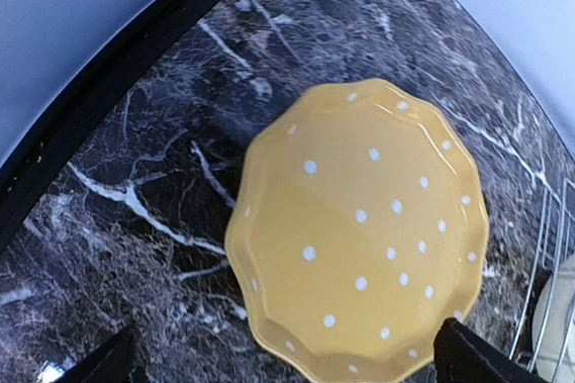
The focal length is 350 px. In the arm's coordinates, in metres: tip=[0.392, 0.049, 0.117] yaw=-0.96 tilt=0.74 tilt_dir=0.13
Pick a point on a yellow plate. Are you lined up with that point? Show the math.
Yellow plate: pixel (358, 231)
Spot straight below the gripper: (223, 297)
Offset right in the picture ≈ 0.081 m
Offset up in the picture ≈ 0.036 m
Picture right, in the arm's axes = (cos(yaw), sin(yaw)) = (cos(-0.96), sin(-0.96)) = (0.574, -0.819)
Picture up, in the arm's axes = (-sin(yaw), cos(yaw)) = (0.819, 0.574)
Move = offset right × picture right + offset up × picture up = 0.081 × (0.574, -0.819) + 0.036 × (0.819, 0.574) = (0.076, -0.046) m
Target = tip + move = (0.392, 0.049) + (0.076, -0.046) = (0.468, 0.003) m
Distance to move = √(0.076² + (-0.046)²) = 0.089 m
Lined up (within 0.02 m)? 0.089 ≥ 0.02, so no
